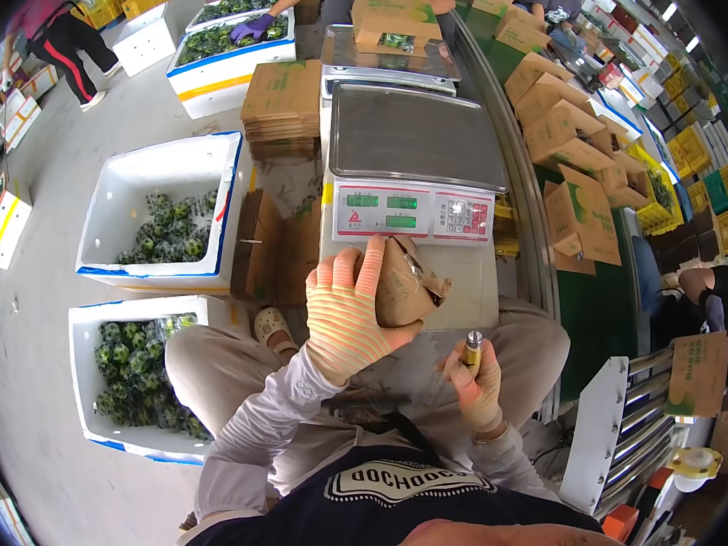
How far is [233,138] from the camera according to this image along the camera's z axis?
1.917 feet

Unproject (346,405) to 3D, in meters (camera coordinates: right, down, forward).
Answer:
(-0.050, 0.388, 0.759)

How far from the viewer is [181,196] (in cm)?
80.1

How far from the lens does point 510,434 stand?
0.309m

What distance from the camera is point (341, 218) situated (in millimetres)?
489

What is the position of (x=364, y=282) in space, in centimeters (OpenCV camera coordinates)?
(0.1, 1.0, 29.5)

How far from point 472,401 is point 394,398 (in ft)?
1.731

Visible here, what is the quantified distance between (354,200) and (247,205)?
1.057ft

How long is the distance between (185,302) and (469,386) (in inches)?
20.76

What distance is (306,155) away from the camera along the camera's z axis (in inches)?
36.58

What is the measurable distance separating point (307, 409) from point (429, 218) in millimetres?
382

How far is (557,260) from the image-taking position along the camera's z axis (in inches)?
20.59

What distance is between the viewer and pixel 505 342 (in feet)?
1.558

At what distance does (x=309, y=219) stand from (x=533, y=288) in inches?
23.23

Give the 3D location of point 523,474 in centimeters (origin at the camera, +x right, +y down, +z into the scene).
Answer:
(24.7, 30.4, 29.2)

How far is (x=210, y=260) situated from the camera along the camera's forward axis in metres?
0.512

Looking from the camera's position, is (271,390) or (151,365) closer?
(271,390)

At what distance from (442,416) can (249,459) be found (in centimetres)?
38.9

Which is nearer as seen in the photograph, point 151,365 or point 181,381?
point 181,381

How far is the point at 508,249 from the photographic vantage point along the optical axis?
932 mm
